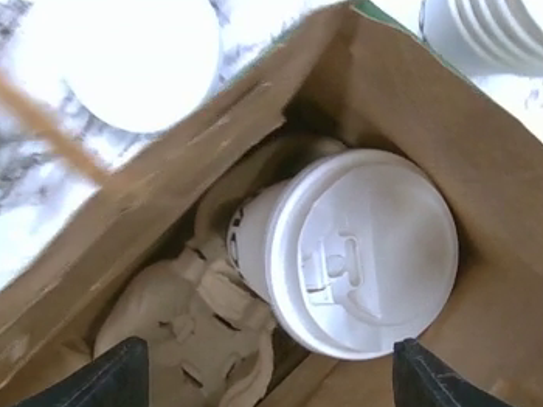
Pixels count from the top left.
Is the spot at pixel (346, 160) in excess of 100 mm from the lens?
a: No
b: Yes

b

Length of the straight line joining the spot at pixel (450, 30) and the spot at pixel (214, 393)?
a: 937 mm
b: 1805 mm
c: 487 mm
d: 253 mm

d

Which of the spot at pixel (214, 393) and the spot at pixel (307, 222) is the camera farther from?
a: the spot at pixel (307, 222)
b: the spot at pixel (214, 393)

b

